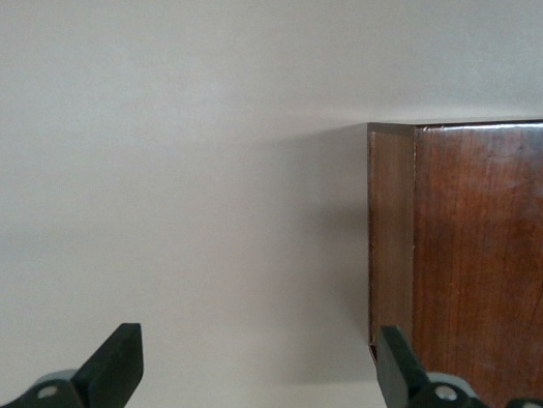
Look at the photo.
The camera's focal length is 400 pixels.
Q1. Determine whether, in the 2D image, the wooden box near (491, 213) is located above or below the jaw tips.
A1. above

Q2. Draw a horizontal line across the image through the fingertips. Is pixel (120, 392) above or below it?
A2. below

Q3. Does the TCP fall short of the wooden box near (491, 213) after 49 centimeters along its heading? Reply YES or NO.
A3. NO

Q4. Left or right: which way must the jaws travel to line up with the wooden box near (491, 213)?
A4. right

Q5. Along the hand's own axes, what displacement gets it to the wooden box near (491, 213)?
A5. right: 20.3 centimeters, up: 2.7 centimeters, forward: 21.0 centimeters

